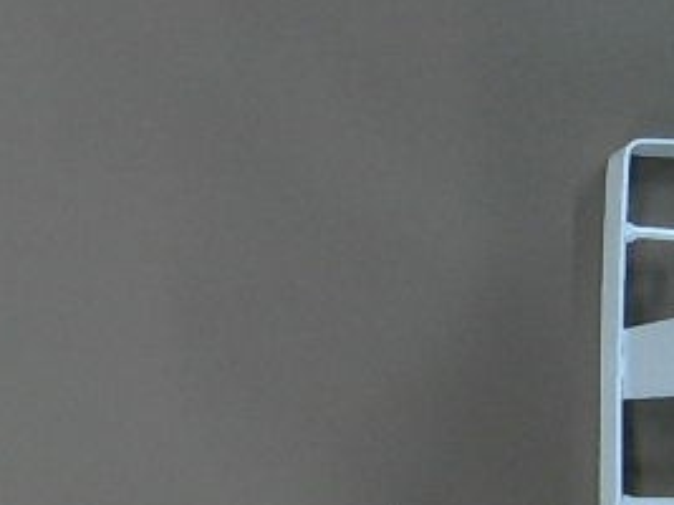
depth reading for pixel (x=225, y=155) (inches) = 13.8
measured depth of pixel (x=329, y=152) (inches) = 14.0
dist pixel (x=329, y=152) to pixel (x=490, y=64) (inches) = 2.2
